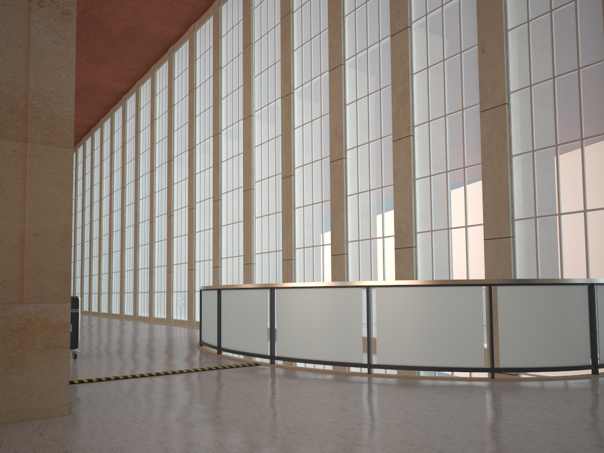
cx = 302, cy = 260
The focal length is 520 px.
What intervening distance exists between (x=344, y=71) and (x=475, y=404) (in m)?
15.0

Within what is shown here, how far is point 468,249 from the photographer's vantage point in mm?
14619

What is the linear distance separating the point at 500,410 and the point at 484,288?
7825 mm

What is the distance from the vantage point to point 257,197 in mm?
24204

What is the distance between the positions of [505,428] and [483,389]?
8.00 ft

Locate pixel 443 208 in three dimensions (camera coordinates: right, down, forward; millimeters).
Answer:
(4161, -1538, 15373)

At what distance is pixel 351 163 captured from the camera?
18.8 meters

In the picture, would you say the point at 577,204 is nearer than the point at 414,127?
Yes

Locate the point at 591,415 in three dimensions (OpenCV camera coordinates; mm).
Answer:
(3606, 1926, 6492)

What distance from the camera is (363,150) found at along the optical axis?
1831 centimetres

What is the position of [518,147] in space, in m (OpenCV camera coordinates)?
(5.58, -2.91, 13.44)

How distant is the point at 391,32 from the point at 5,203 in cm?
1422

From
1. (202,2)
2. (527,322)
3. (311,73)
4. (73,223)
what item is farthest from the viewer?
(73,223)

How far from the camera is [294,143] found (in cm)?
2177

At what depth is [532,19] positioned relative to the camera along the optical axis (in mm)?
13202

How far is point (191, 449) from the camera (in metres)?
5.22

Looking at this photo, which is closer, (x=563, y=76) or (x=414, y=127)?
(x=563, y=76)

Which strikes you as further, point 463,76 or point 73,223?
point 73,223

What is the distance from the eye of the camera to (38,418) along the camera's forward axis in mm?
6579

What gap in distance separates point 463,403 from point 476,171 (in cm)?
883

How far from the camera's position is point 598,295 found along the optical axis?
9.67m

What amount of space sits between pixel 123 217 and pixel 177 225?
10680 millimetres

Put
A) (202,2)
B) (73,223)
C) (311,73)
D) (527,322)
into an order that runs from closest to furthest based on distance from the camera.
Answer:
(527,322) < (311,73) < (202,2) < (73,223)
